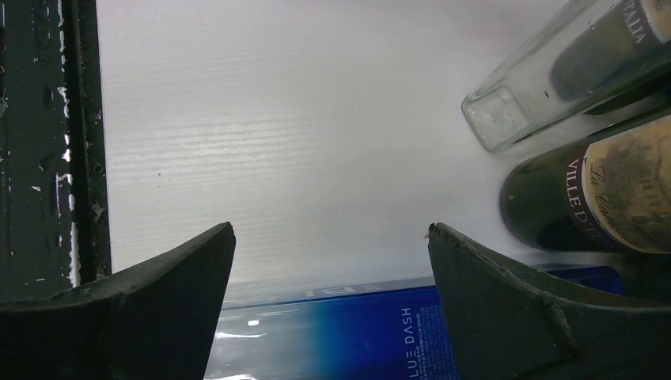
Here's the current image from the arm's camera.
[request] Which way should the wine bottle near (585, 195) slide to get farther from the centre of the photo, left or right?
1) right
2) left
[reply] 1
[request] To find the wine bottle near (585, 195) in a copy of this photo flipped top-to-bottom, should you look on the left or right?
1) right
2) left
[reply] 1
